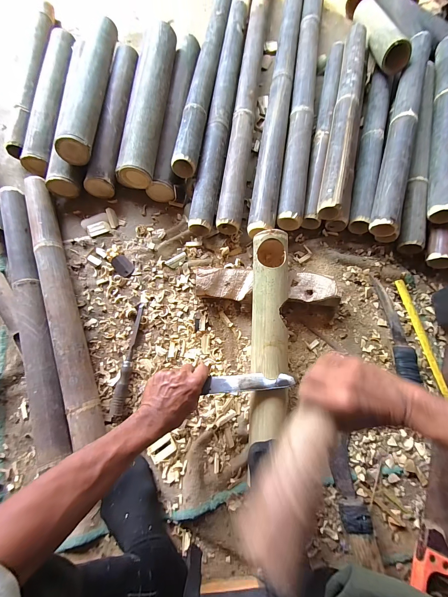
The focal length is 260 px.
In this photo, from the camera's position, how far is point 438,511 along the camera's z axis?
0.497 m

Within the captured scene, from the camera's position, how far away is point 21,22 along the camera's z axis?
983 millimetres

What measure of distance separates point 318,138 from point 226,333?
0.589 m

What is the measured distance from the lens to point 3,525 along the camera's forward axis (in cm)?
25.3

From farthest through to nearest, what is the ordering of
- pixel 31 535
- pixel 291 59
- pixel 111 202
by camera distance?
pixel 291 59, pixel 111 202, pixel 31 535

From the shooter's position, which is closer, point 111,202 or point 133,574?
point 133,574

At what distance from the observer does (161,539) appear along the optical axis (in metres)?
0.460

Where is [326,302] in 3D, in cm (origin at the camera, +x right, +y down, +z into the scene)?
(22.7, 0.9, 57.3)

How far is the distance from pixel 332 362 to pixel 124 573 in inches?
17.02

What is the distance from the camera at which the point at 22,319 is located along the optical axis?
0.545m

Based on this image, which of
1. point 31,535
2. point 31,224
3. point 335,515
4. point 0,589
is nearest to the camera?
point 0,589

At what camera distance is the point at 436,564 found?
459 millimetres

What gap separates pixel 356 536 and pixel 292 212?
2.140 feet

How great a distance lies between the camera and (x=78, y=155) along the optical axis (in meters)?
0.621

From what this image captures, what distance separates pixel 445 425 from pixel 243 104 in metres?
0.837

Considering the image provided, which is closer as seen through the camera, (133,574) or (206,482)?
(133,574)

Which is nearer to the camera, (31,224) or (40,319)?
(40,319)

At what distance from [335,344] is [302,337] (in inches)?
3.05

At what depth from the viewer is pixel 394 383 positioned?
0.342 metres

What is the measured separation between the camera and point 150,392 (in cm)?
44.6

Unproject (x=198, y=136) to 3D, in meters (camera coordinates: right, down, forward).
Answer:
(-0.066, -0.417, 0.669)

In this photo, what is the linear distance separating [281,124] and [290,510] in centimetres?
81.4

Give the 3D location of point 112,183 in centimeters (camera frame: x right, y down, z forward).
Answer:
(-28.6, -29.5, 66.8)
